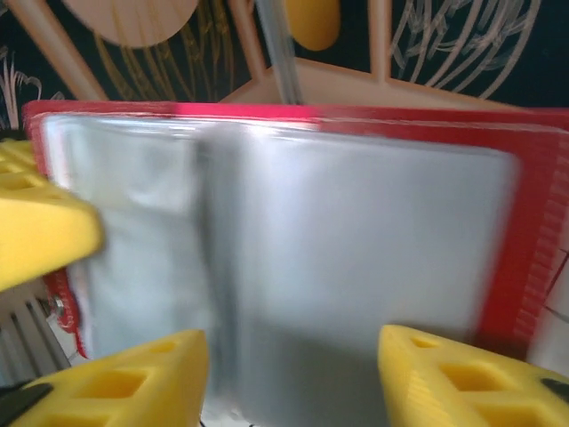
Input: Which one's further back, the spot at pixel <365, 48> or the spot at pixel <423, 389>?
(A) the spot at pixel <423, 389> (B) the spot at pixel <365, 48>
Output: (B) the spot at pixel <365, 48>
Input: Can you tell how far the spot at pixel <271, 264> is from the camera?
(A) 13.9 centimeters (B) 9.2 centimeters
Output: (B) 9.2 centimeters
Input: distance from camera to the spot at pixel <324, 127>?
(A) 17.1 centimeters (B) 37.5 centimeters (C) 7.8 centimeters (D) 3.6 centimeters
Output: (C) 7.8 centimeters
